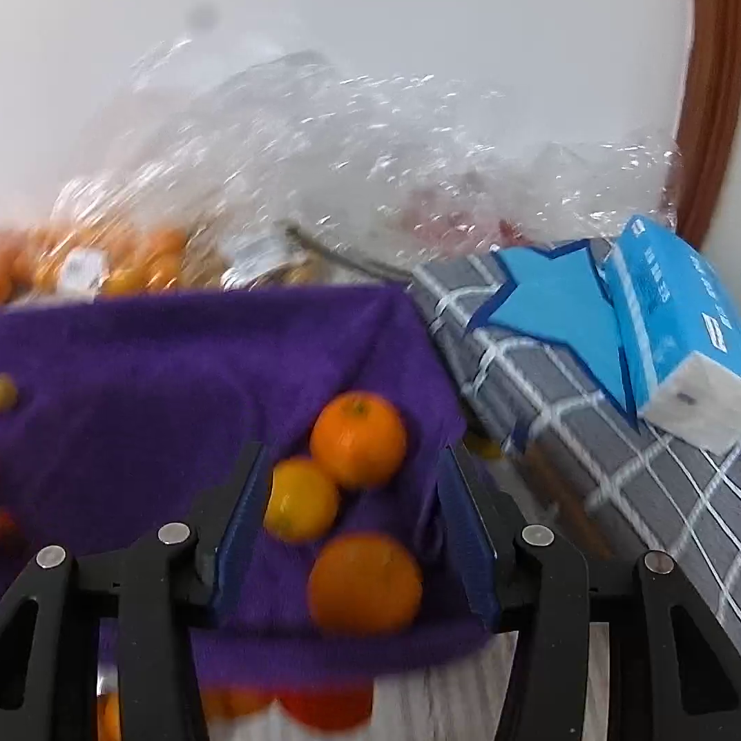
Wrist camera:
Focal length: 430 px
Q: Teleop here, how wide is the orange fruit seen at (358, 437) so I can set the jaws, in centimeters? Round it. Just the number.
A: 4
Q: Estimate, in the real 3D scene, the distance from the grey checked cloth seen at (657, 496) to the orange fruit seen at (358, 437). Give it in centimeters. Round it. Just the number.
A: 14
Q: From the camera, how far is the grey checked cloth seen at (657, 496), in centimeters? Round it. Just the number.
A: 14
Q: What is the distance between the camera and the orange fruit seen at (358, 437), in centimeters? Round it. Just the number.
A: 18
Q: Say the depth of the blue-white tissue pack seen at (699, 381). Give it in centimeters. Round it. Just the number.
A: 16
